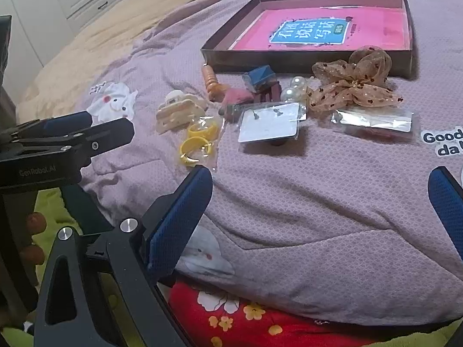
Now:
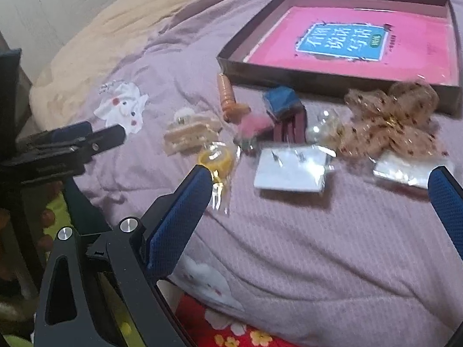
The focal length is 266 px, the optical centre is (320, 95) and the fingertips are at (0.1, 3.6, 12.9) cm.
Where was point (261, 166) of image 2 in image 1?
[243, 125]
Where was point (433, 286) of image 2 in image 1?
[408, 213]
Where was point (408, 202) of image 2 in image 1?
[373, 144]
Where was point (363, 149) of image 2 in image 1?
[330, 103]
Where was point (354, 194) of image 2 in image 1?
[325, 142]
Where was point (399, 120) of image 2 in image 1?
[360, 81]
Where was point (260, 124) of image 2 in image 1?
[241, 94]
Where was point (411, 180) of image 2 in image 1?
[374, 125]
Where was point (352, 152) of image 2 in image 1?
[321, 106]
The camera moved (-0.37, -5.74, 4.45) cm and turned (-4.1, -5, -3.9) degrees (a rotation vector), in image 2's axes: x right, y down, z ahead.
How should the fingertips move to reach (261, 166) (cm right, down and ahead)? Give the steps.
In image 1: (243, 125)
Lens distortion: small
Corrected for the turn = (243, 125) rotated by (4.1, 5, 3.9) degrees = (267, 101)
Shift in y = 101 − 166 = -65 px
Pixels from centre = 101 − 95 = 6 px
Depth = (focal length × move down − pixels from centre × move ahead) / shift = (266 × (-5.74) − 6 × 4.45) / (-65) = (-1526.84 − 26.7) / (-65) = -1553.54 / (-65) = 23.9 cm
Right of the camera ≈ -5.6 cm
Down from the camera ≈ 6.7 cm
Offset = (right, down, depth) − fingertips = (-5.6, 6.7, 23.9) − (0.1, 3.6, 12.9) = (-5.7, 3.1, 11.0) cm
Would the fingertips close on that exact spot? no
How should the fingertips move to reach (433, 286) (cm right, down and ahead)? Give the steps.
In image 1: (408, 213)
Lens distortion: too large to triangulate
Depth by eye ≈ 15.2 cm
Right of the camera ≈ 8.8 cm
Down from the camera ≈ 14.8 cm
Offset = (right, down, depth) − fingertips = (8.8, 14.8, 15.2) − (0.1, 3.6, 12.9) = (8.7, 11.2, 2.3) cm
Would the fingertips close on that exact spot? no
